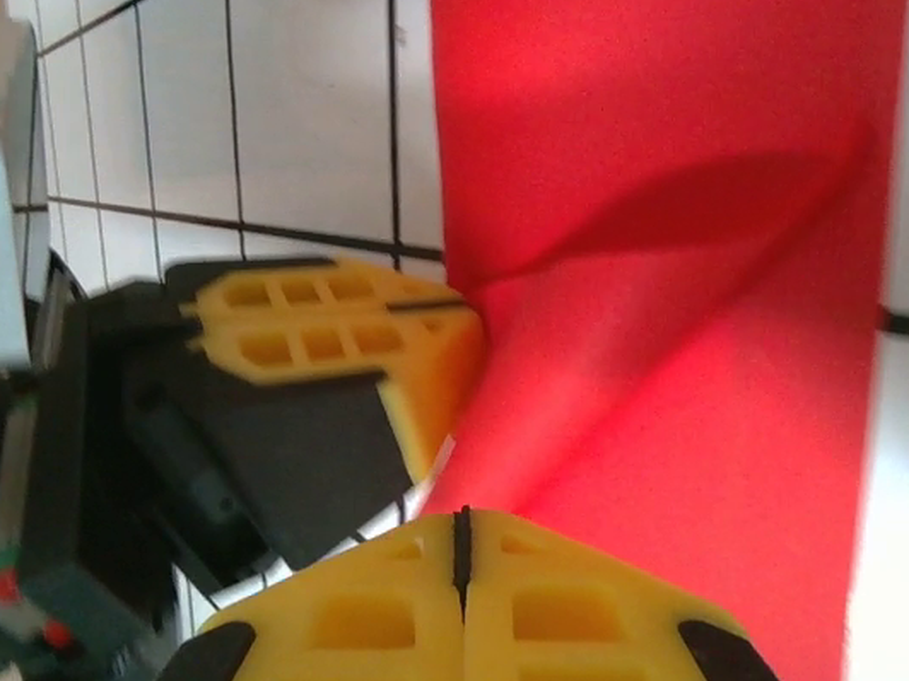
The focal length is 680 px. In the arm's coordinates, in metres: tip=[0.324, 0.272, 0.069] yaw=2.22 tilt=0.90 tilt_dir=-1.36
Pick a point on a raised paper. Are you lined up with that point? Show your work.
Raised paper: pixel (670, 451)
Where the gripper would land, going straight down: (683, 454)
Offset right in the image: about -0.003 m
Offset up in the image: about 0.000 m
Image right, in the arm's axes = (cos(yaw), sin(yaw)) = (cos(2.22), sin(2.22)) = (-0.605, 0.797)
Image up, in the arm's axes = (-sin(yaw), cos(yaw)) = (-0.797, -0.605)
Move = offset right * image right + offset up * image up = -0.003 * (-0.605, 0.797) + 0.000 * (-0.797, -0.605) = (0.002, -0.002) m
Target = tip + move = (0.324, 0.272) + (0.002, -0.002) = (0.326, 0.270) m
Length of the move = sqrt(0.002^2 + (-0.002)^2) = 0.003 m
Lined up (within 0.02 m)? 0.003 < 0.02, so yes
